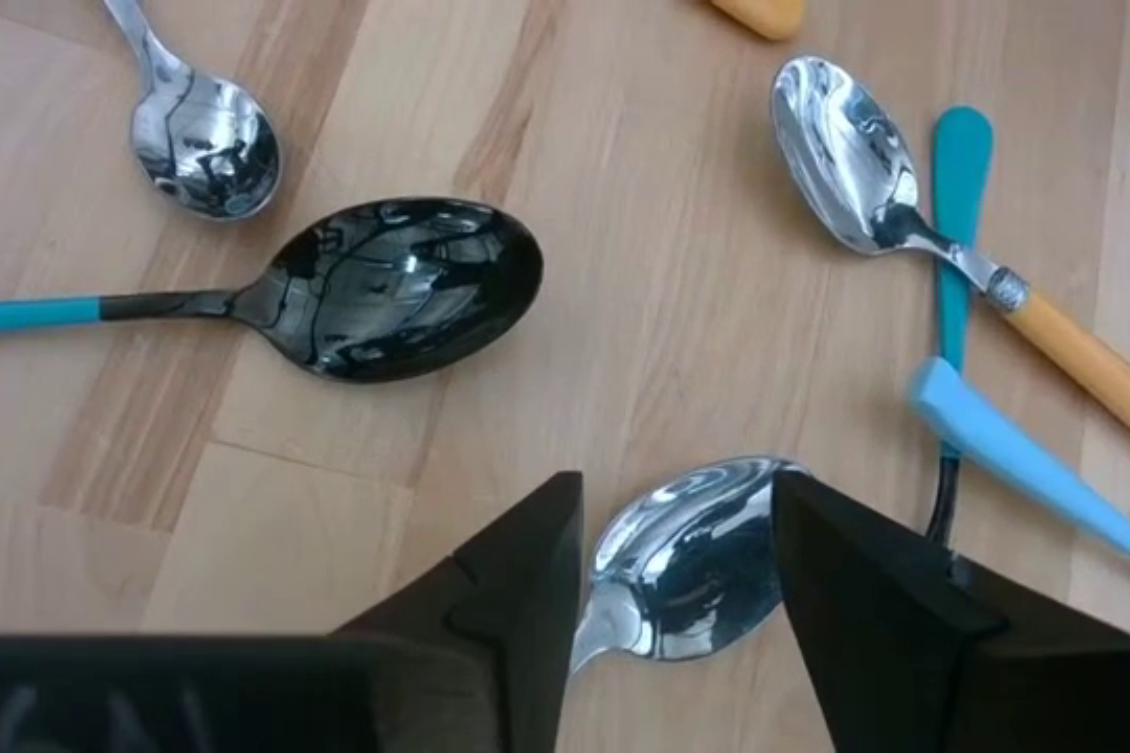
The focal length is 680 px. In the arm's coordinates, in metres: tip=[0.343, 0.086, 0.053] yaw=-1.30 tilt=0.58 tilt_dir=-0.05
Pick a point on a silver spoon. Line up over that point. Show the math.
Silver spoon: at (685, 555)
Going straight down, the gripper lands at: (604, 500)
Error right in the picture ≈ 0.015 m
Error up in the picture ≈ -0.013 m
Picture right, in the arm's axes = (cos(yaw), sin(yaw)) = (cos(-1.30), sin(-1.30)) = (0.267, -0.964)
Picture up, in the arm's axes = (-sin(yaw), cos(yaw)) = (0.964, 0.267)
Move = error right * picture right + error up * picture up = 0.015 * (0.267, -0.964) + (-0.013) * (0.964, 0.267) = (-0.009, -0.018) m
New position = tip + move = (0.343, 0.086) + (-0.009, -0.018) = (0.334, 0.068) m
Distance to move = sqrt((-0.009)^2 + (-0.018)^2) = 0.02012 m
Lined up before the move (within 0.02 m)? 0.02012 >= 0.02, so no
